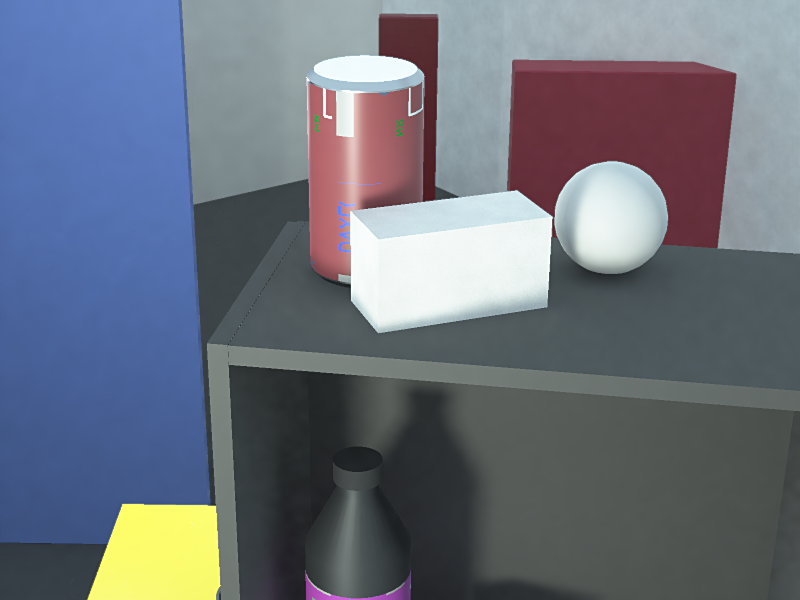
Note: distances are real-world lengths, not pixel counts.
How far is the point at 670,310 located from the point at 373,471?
0.20 meters

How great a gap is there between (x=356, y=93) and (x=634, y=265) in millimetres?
191

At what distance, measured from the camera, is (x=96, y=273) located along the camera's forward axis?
9.233ft

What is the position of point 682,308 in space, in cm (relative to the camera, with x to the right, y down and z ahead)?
(15.9, 0.5, 77.0)

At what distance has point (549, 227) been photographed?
750mm

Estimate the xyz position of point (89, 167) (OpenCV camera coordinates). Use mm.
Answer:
(-615, -263, 2721)

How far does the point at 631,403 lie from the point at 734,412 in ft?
0.22

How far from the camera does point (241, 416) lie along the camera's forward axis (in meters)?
0.76

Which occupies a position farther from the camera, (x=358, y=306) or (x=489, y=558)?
(x=489, y=558)

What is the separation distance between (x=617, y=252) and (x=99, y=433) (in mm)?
2341

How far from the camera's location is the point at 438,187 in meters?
5.30

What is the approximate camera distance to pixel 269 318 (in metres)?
0.75

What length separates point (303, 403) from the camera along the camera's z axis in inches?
36.36

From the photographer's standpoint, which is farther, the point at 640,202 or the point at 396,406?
the point at 396,406

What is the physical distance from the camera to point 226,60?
4.99 meters

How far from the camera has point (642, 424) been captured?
90.7cm

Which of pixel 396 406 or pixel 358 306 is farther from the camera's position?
pixel 396 406
